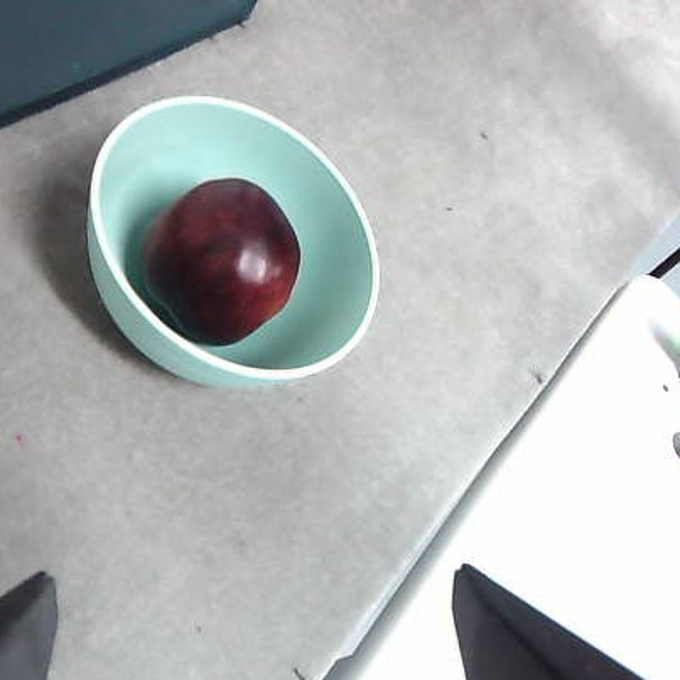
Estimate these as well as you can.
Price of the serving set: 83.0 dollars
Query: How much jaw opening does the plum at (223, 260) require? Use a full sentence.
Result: The span of the plum at (223, 260) from edge to edge is 2.3 in.
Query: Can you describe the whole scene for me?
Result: A pale green bowl with a white rim sits on a mottled grey surface, holding a dark red, shiny, round fruit. A dark teal object pokes in at the top left, and a white surface fills the lower right. Two dark gripper tips show at the bottom edge.
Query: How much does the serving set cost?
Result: The serving set costs 83.0 dollars.
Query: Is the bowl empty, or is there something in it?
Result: It has something in it.
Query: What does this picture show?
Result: It shows a dark red round fruit in a pale green bowl on a grey surface, seen from above a gripper.
